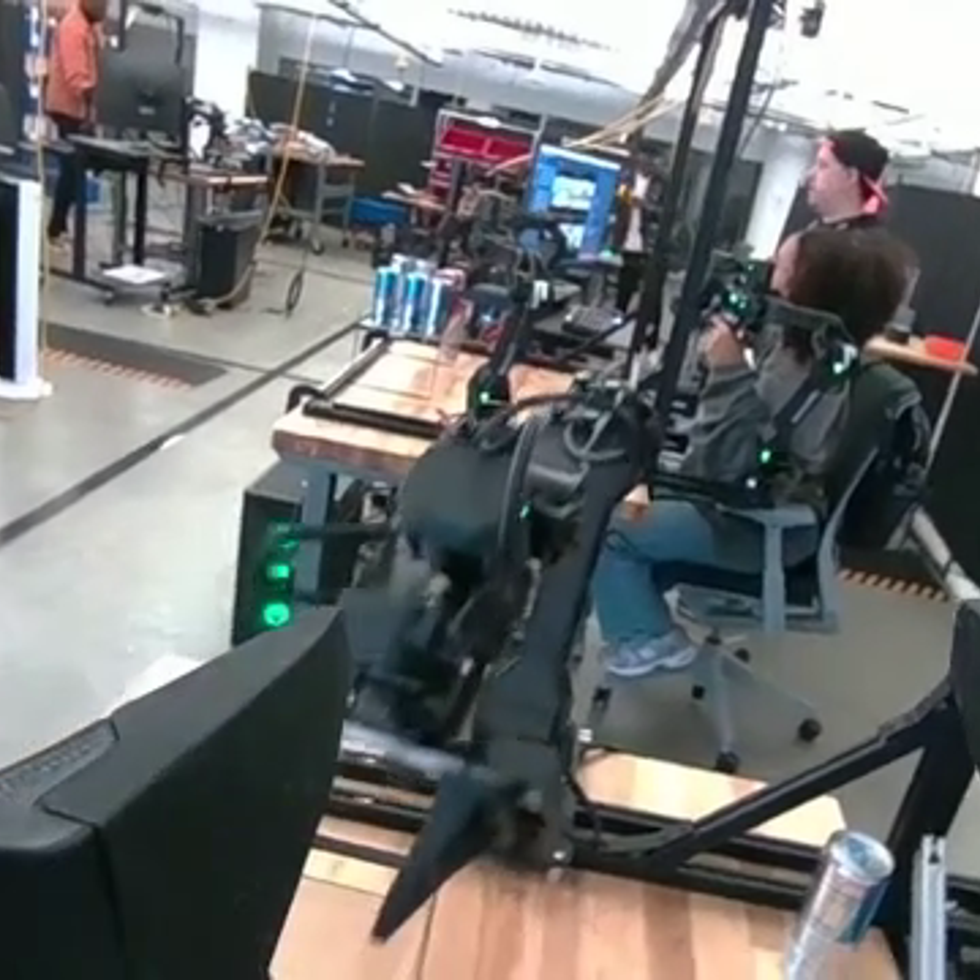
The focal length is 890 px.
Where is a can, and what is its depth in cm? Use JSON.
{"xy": [847, 888], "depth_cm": 70.2}
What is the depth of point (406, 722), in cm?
44.1
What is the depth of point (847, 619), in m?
3.466
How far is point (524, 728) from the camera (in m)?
0.755
